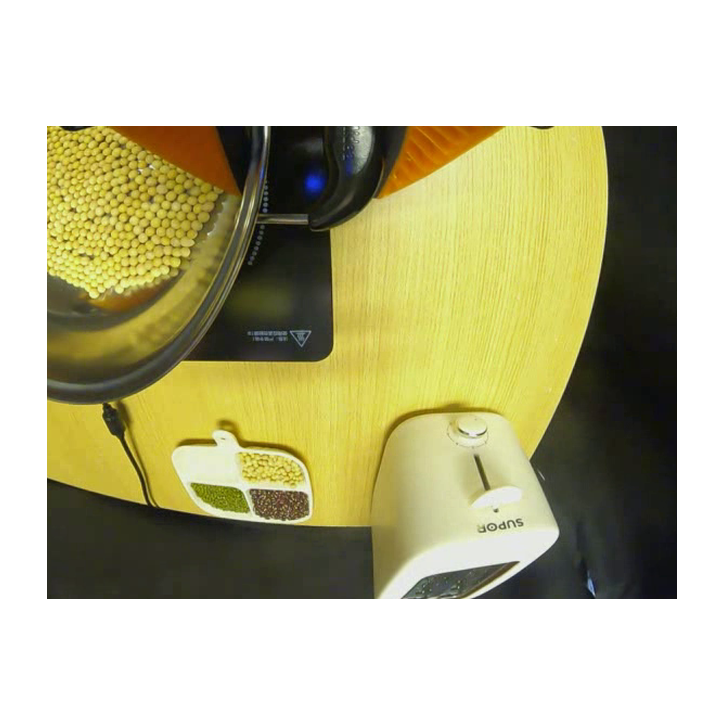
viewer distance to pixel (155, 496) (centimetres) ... 40.3
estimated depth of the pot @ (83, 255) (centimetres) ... 15.9
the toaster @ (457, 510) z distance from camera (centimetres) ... 22.6
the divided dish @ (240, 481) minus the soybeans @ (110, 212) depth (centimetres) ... 21.2
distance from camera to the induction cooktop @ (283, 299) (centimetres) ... 20.3
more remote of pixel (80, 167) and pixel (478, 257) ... pixel (478, 257)
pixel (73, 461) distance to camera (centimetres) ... 36.9
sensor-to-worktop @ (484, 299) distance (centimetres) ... 26.4
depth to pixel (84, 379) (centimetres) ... 14.1
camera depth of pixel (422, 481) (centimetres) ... 25.8
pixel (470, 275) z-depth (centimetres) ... 25.2
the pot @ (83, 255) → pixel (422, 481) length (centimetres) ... 30.8
